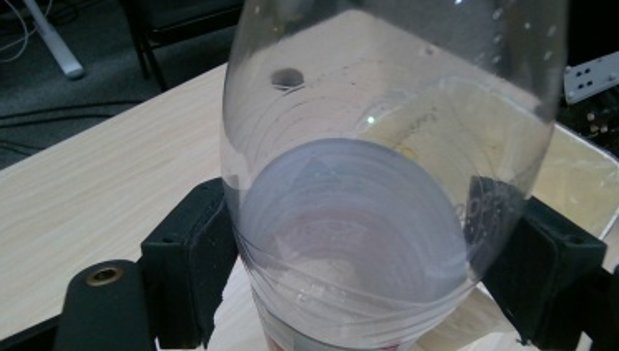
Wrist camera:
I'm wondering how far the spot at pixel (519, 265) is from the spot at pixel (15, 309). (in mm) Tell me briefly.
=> Just about 406 millimeters.
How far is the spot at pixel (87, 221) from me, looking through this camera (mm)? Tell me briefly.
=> 382 millimeters or so.
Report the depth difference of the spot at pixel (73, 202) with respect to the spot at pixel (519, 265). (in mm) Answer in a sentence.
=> My estimate is 319 millimeters.
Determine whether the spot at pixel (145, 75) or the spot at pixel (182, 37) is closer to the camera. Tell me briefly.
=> The spot at pixel (182, 37).
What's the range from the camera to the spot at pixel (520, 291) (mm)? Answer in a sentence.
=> It's about 77 millimeters away.
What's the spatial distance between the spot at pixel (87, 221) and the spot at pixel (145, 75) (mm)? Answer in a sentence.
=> I get 1305 millimeters.
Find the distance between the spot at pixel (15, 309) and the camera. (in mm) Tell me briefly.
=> Roughly 325 millimeters from the viewpoint.
